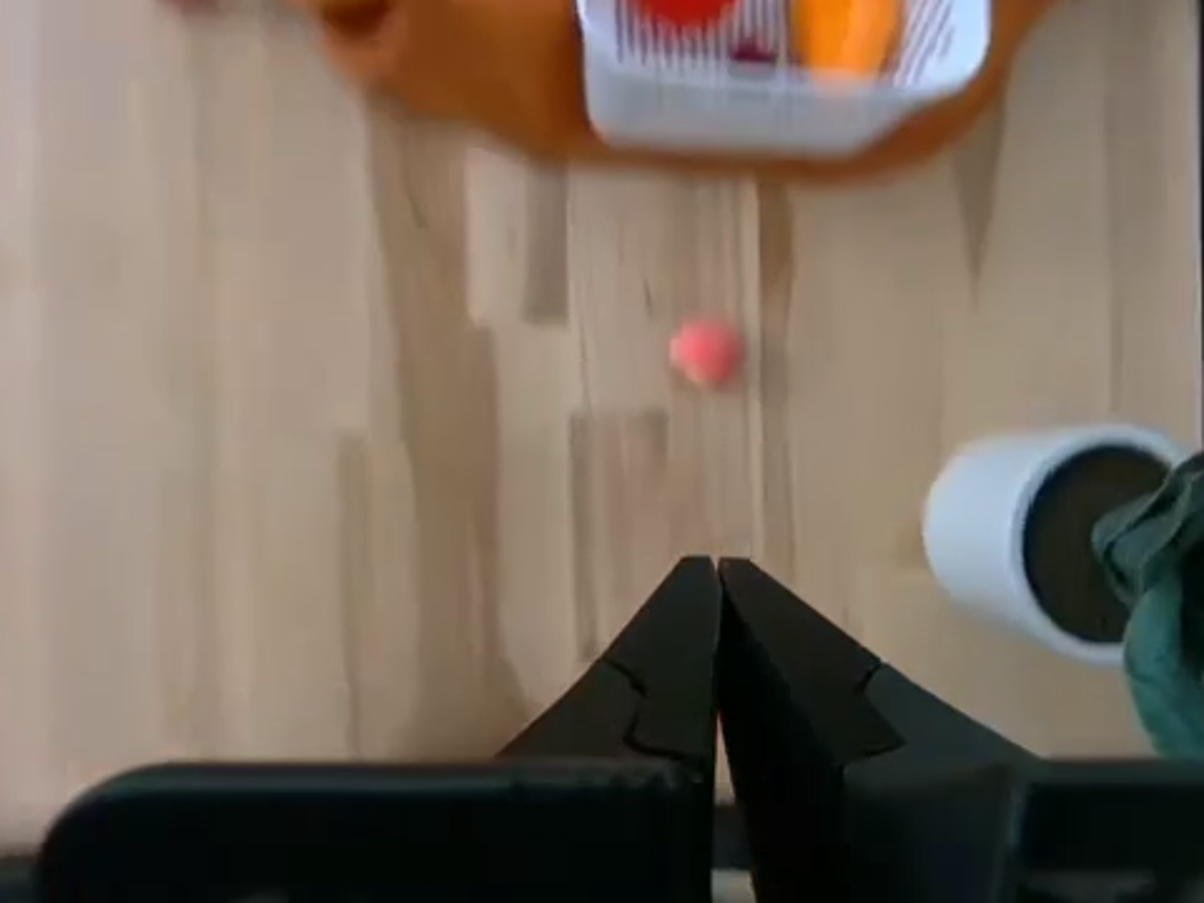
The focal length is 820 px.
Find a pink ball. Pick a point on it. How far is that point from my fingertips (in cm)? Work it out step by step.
Where the fingertips would meet: pixel (730, 600), depth ≈ 11.0 cm
Pink ball: pixel (708, 349), depth ≈ 36.0 cm
Ahead = object depth − fingertip depth = 36.0 − 11.0 = 25.0 cm
Right of the fingertips ≈ 1.4 cm
Down from the fingertips ≈ -6.7 cm
Distance = √(ahead² + right² + down²) = √(25.0² + 1.4² + (-6.7)²) = 25.9 cm
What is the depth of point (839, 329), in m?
0.38
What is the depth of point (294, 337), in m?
0.35
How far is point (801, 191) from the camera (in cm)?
38.1
